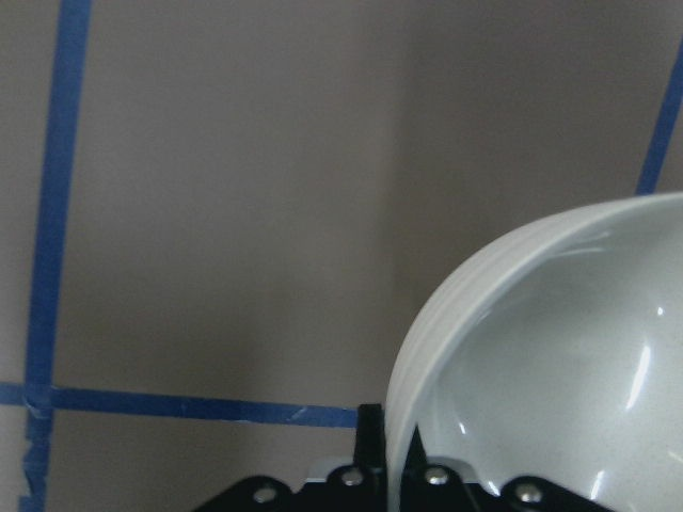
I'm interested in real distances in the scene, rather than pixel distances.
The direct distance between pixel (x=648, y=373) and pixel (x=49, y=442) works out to 238 mm.
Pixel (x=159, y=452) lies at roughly 200 mm from the camera.
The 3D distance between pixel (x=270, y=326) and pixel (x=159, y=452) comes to 69 mm.
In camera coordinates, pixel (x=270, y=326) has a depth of 195 mm.
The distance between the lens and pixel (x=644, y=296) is 190 mm.
